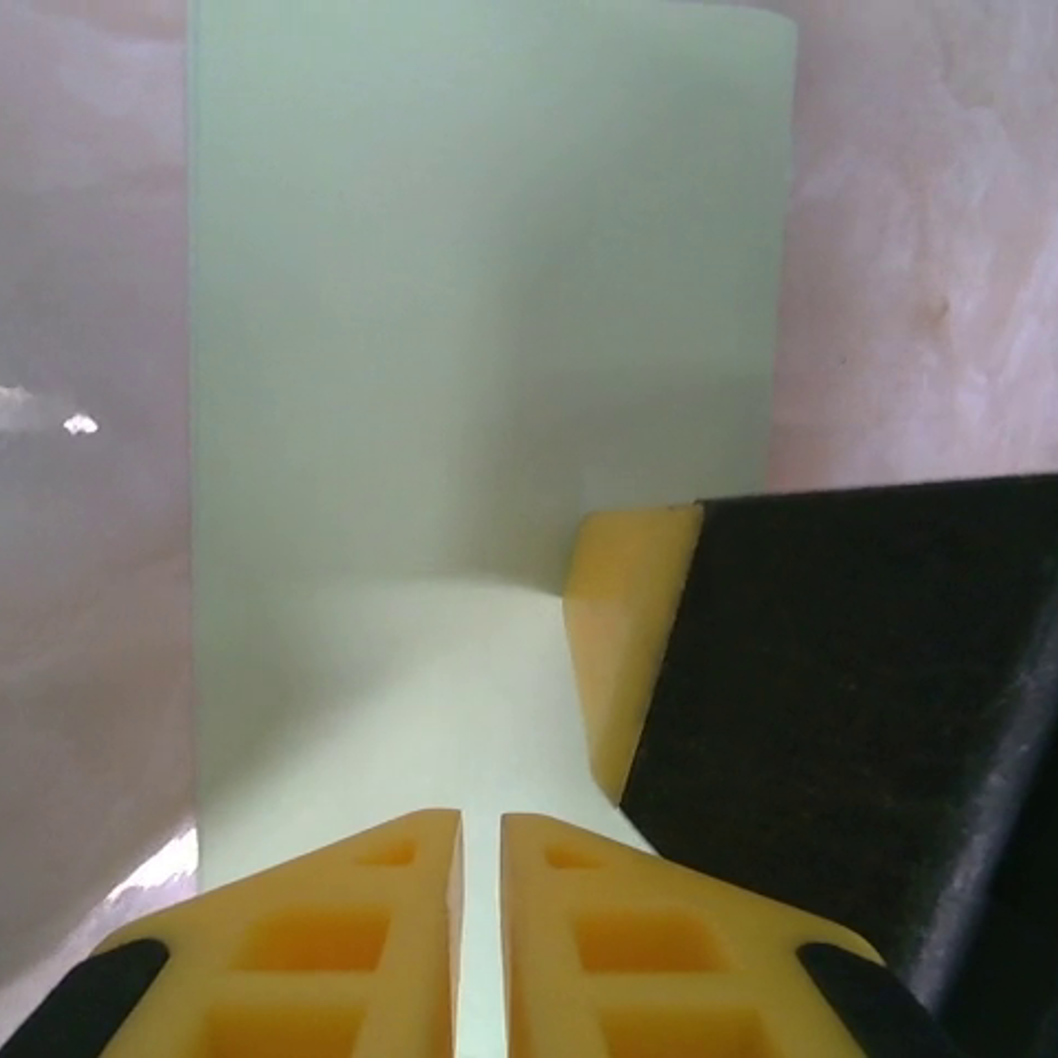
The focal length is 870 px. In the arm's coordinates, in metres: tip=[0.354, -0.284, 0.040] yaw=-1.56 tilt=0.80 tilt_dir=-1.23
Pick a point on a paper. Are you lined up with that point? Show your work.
Paper: pixel (450, 397)
Going straight down, the gripper lands at: (351, 773)
Offset right in the picture ≈ 0.017 m
Offset up in the picture ≈ 0.047 m
Picture right, in the arm's axes = (cos(yaw), sin(yaw)) = (cos(-1.56), sin(-1.56)) = (0.011, -1.000)
Picture up, in the arm's axes = (-sin(yaw), cos(yaw)) = (1.000, 0.011)
Move = offset right × picture right + offset up × picture up = 0.017 × (0.011, -1.000) + 0.047 × (1.000, 0.011) = (0.047, -0.016) m
Goal = tip + move = (0.354, -0.284) + (0.047, -0.016) = (0.401, -0.300) m
Length of the move = √(0.047² + (-0.016)²) = 0.050 m
Lined up (within 0.02 m)? 0.050 ≥ 0.02, so no
